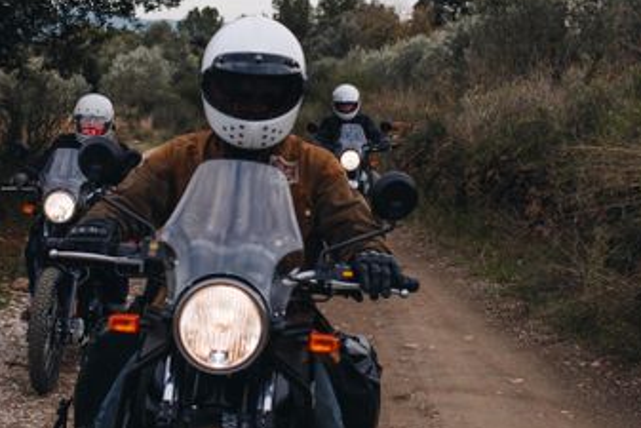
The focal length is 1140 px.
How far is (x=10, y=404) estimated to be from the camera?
25.4 feet

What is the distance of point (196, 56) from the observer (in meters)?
57.9

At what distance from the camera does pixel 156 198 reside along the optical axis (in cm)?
404

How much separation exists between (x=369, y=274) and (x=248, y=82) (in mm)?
738

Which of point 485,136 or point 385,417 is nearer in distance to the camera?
point 385,417

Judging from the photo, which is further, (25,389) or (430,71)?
(430,71)

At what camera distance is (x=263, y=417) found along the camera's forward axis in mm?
3081

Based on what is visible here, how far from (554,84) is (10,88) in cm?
1860

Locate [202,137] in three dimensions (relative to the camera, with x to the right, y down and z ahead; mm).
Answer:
(-425, -274, 4091)

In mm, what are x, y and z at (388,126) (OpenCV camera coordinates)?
(815, -1043, 13551)

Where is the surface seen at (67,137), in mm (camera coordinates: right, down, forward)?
(-1901, -571, 8527)

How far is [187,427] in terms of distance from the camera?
3.08 metres

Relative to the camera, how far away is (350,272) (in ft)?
11.7

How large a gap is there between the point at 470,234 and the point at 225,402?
11.9 metres

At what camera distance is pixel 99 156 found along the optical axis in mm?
3962

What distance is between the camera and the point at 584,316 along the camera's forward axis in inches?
384

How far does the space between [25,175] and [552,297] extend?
5.01 meters

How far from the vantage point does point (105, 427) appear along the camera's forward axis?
3.58 meters

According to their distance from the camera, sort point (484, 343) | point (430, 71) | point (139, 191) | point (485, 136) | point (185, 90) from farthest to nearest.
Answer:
point (185, 90) > point (430, 71) > point (485, 136) > point (484, 343) > point (139, 191)

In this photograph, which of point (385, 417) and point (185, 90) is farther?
point (185, 90)

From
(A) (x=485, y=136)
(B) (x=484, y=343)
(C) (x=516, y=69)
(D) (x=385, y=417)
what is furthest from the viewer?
(C) (x=516, y=69)

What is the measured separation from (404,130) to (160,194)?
1689 centimetres

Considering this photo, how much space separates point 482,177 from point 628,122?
462cm
